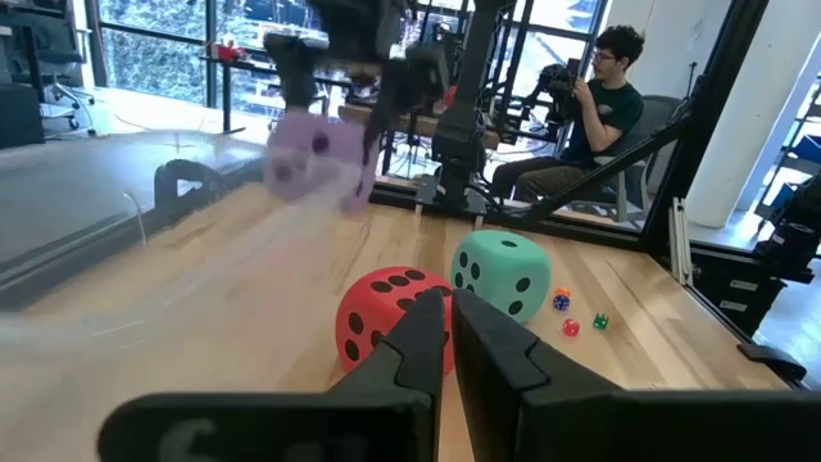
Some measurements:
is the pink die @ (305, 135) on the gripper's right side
no
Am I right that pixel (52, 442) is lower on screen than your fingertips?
yes
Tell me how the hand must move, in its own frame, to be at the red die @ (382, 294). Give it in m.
0.033 m to the left, 0.092 m down, 0.180 m forward
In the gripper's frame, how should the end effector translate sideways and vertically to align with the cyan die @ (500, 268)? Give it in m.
0.076 m to the right, 0.117 m down
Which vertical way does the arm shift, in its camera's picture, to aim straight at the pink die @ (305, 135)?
up
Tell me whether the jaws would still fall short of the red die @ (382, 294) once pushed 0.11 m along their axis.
yes
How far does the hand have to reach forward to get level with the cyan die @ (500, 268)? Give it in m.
approx. 0.280 m
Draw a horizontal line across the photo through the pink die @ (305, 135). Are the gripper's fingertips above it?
no
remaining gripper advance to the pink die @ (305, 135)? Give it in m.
approx. 0.286 m
